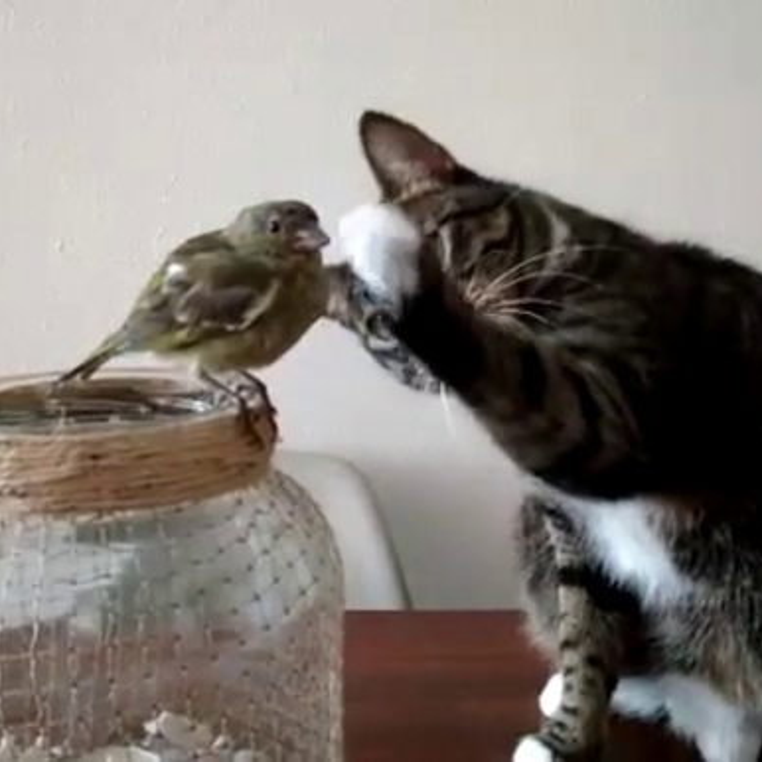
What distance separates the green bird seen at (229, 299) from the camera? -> 39.6 in
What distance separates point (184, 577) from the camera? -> 41.5 in
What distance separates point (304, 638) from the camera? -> 43.5 in
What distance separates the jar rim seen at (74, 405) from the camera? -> 40.6 in
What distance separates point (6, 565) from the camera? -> 40.7 in
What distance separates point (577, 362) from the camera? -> 46.5 in
